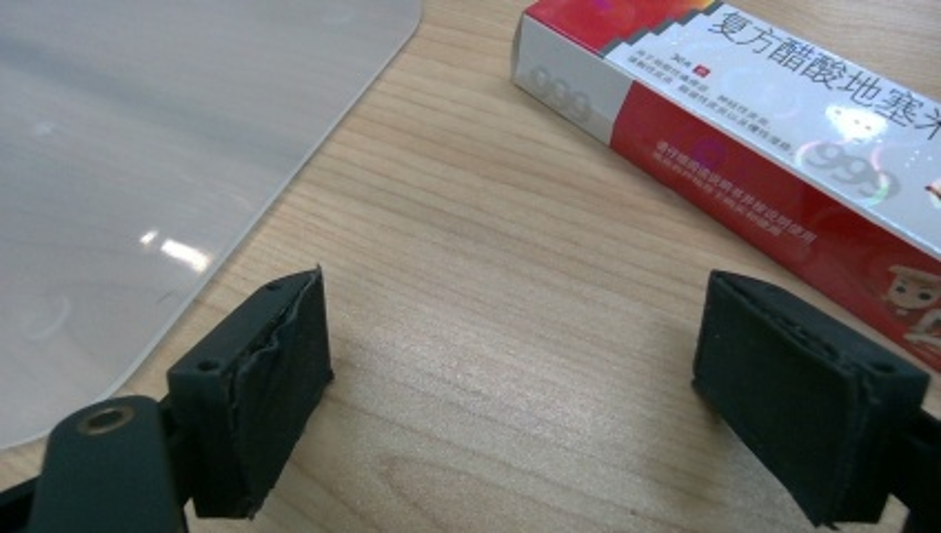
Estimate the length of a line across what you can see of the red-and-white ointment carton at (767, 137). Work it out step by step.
Actual size ≈ 4.7 cm
Edges: (714, 216), (827, 51)
Size in pixels = √((827 - 714)² + (216 - 51)²) = 200 px
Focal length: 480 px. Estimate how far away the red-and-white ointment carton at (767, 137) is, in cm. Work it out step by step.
Depth = focal length × actual size / size in pixels = 480 × 4.7 / 200 = 11.3 cm
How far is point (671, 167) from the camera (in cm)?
12.0
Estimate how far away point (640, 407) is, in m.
0.099
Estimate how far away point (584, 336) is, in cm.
10.7
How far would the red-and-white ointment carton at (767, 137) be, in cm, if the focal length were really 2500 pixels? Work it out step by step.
Depth = focal length × actual size / size in pixels = 2500 × 4.7 / 200 = 58.8 cm
